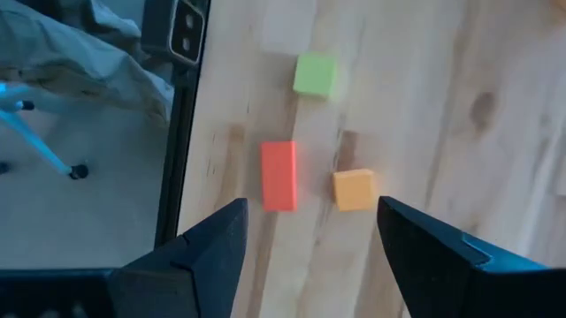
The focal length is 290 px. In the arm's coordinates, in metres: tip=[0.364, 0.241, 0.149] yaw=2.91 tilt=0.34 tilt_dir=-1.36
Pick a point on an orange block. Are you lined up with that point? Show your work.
Orange block: at (355, 189)
Where the gripper would land: (325, 171)
Error right in the picture ≈ 0.024 m
Error up in the picture ≈ -0.012 m
Picture right, in the arm's axes = (cos(yaw), sin(yaw)) = (cos(2.91), sin(2.91)) = (-0.973, 0.230)
Picture up, in the arm's axes = (-sin(yaw), cos(yaw)) = (-0.230, -0.973)
Move = error right × picture right + error up × picture up = 0.024 × (-0.973, 0.230) + (-0.012) × (-0.230, -0.973) = (-0.021, 0.017) m
Goal = tip + move = (0.364, 0.241) + (-0.021, 0.017) = (0.343, 0.258) m
Length of the move = √((-0.021)² + 0.017²) = 0.027 m
Lined up (within 0.02 m)? 0.027 ≥ 0.02, so no
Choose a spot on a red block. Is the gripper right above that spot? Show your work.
Red block: at (279, 175)
Where the gripper would land: (325, 171)
Error right in the picture ≈ -0.040 m
Error up in the picture ≈ -0.002 m
Picture right, in the arm's axes = (cos(yaw), sin(yaw)) = (cos(2.91), sin(2.91)) = (-0.973, 0.230)
Picture up, in the arm's axes = (-sin(yaw), cos(yaw)) = (-0.230, -0.973)
Move = error right × picture right + error up × picture up = -0.040 × (-0.973, 0.230) + (-0.002) × (-0.230, -0.973) = (0.039, -0.007) m
Goal = tip + move = (0.364, 0.241) + (0.039, -0.007) = (0.403, 0.234) m
Length of the move = √(0.039² + (-0.007)²) = 0.040 m
Lined up (within 0.02 m)? 0.040 ≥ 0.02, so no
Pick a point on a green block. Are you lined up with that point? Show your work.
Green block: at (315, 72)
Where the gripper would land: (325, 171)
Error right in the picture ≈ -0.008 m
Error up in the picture ≈ 0.080 m
Picture right, in the arm's axes = (cos(yaw), sin(yaw)) = (cos(2.91), sin(2.91)) = (-0.973, 0.230)
Picture up, in the arm's axes = (-sin(yaw), cos(yaw)) = (-0.230, -0.973)
Move = error right × picture right + error up × picture up = -0.008 × (-0.973, 0.230) + 0.080 × (-0.230, -0.973) = (-0.011, -0.080) m
Goal = tip + move = (0.364, 0.241) + (-0.011, -0.080) = (0.353, 0.161) m
Length of the move = √((-0.011)² + (-0.080)²) = 0.081 m
Lined up (within 0.02 m)? 0.081 ≥ 0.02, so no
